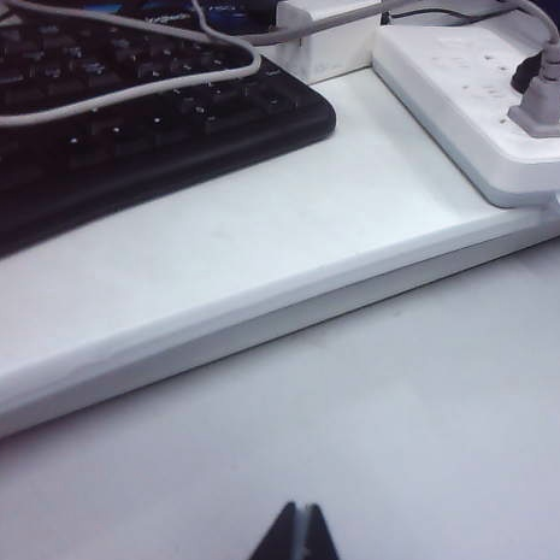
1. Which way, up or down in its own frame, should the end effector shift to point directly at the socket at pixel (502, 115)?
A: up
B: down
A
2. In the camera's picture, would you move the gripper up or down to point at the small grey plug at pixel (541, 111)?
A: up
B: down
A
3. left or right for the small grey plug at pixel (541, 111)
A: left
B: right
B
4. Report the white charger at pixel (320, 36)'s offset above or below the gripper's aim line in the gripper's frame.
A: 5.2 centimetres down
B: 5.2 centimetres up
B
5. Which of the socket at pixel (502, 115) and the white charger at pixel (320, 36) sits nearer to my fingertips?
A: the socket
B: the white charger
A
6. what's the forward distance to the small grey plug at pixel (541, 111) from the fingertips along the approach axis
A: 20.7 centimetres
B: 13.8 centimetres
A
